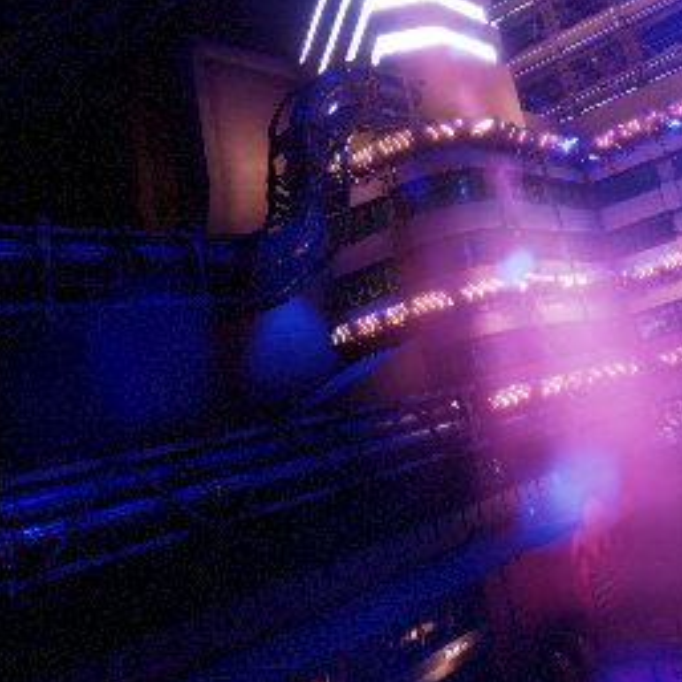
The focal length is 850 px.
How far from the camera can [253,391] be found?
126 ft

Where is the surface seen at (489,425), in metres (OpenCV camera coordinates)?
(6.53, 3.36, 37.60)

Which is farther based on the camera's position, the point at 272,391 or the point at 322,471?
the point at 272,391

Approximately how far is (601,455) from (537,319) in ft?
24.2

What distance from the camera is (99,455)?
125 ft

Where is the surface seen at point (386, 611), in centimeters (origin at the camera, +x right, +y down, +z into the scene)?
(132, 620, 2270)

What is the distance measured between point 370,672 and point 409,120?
2353cm

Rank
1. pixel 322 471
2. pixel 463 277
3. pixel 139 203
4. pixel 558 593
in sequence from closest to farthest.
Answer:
pixel 322 471 < pixel 558 593 < pixel 463 277 < pixel 139 203

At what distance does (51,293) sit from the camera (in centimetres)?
2467

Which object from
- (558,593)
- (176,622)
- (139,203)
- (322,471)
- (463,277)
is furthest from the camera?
(139,203)

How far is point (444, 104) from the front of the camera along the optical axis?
132 ft

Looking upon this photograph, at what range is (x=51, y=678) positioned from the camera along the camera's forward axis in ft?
68.9

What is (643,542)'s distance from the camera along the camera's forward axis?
40.0 metres

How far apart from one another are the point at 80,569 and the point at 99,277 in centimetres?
898

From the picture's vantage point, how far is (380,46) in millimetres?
41307

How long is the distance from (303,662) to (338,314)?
936 inches

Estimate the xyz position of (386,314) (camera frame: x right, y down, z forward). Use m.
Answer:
(2.21, -1.45, 39.69)

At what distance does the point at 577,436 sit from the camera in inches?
1573

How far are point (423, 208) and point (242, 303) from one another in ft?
43.4

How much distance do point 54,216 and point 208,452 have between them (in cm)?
3151

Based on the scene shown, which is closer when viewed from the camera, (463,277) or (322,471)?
(322,471)

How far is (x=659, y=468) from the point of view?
40850mm
